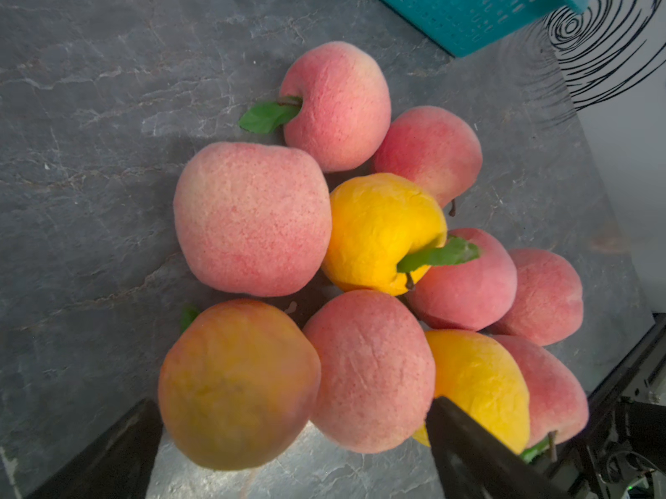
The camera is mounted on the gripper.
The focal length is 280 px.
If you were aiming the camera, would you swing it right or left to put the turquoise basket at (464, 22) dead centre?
right
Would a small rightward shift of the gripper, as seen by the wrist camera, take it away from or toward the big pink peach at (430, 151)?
toward
